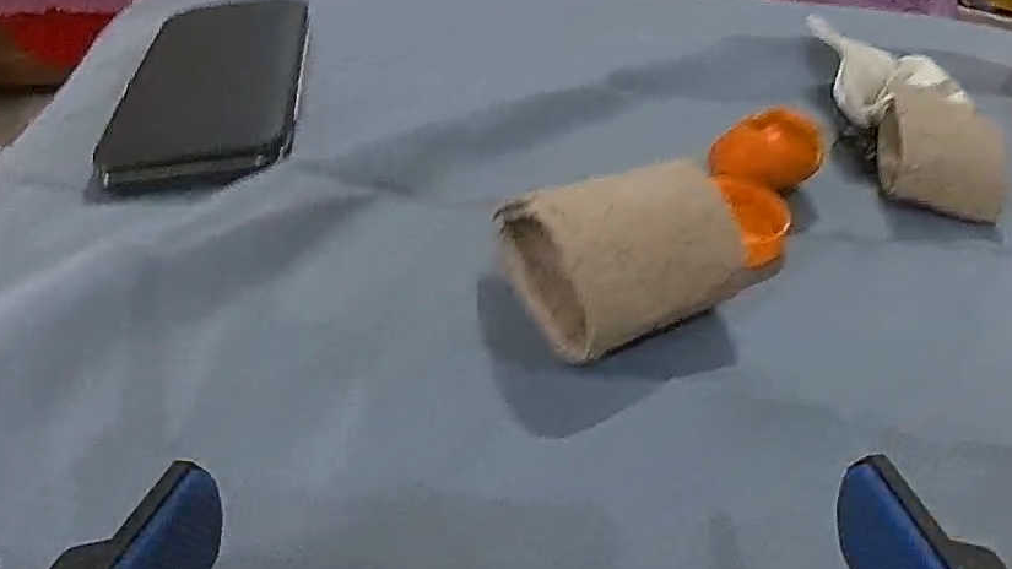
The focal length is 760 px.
From this photo, how wide is the cardboard tube located at [610, 259]? Roughly is fine. Reply in plain English.

The breadth of the cardboard tube located at [610, 259] is about 0.04 m.

How long do you think the cardboard tube located at [610, 259] is? Roughly is fine. Reply in plain English.

The estimate for the length of the cardboard tube located at [610, 259] is 0.06 m.

Range to the cardboard tube located at [610, 259]? Roughly is fine. Reply in plain English.

The estimated depth of the cardboard tube located at [610, 259] from the camera is 0.19 m.

